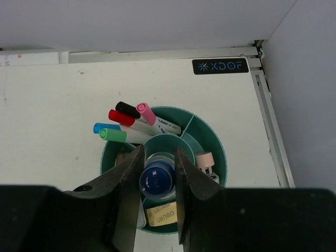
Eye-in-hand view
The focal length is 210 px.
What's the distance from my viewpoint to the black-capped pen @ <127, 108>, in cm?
22.9
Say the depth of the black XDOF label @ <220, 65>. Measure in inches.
15.9
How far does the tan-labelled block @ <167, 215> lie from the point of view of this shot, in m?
0.199
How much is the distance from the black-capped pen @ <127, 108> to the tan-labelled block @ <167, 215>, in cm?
12.0
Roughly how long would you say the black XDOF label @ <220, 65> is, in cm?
11.0
